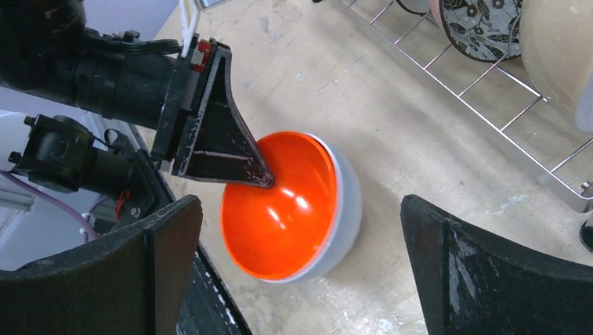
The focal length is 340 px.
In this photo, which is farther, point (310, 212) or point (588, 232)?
point (310, 212)

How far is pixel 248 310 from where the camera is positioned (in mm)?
332

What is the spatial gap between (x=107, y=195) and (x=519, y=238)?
51.3cm

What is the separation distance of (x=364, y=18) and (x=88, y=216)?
20.16 inches

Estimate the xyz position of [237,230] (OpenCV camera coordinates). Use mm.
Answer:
(-48, 52, 283)

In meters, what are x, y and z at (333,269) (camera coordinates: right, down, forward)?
(0.032, 0.089, 0.295)

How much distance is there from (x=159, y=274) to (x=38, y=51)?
6.56 inches

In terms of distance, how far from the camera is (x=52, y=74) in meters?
0.215

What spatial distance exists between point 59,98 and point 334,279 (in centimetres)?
24.5

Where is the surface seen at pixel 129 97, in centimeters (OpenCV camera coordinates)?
(-11.1, -4.7, 22.8)

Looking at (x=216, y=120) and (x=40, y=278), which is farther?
(x=216, y=120)

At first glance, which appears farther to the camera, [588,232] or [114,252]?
[588,232]

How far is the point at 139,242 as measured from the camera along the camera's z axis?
0.096 metres

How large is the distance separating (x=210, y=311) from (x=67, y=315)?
0.316 metres

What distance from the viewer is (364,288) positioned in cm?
27.3

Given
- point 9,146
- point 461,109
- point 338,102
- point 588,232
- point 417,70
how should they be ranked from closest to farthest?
1. point 588,232
2. point 461,109
3. point 417,70
4. point 338,102
5. point 9,146

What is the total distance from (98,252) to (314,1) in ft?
1.367

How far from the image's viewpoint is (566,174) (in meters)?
0.220

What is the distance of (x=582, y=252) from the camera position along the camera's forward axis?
0.203 m

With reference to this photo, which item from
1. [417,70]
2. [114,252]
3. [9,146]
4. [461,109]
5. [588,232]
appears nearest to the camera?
[114,252]

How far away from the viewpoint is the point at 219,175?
0.275 metres

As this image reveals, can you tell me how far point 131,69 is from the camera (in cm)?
22.6

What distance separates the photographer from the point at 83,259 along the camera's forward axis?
0.079 meters
